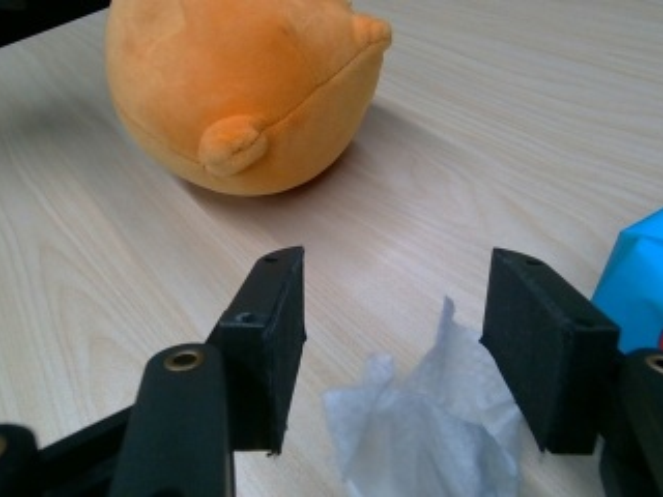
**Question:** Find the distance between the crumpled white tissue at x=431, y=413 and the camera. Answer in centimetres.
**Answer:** 15.1

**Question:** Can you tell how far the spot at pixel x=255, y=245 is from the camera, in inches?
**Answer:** 8.9

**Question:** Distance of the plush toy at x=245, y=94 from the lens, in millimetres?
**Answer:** 187

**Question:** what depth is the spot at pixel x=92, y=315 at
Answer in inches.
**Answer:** 8.3

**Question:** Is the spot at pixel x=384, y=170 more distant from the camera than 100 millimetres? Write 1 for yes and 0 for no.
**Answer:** 1

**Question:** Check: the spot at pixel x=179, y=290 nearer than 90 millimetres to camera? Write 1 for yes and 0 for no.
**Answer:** 0

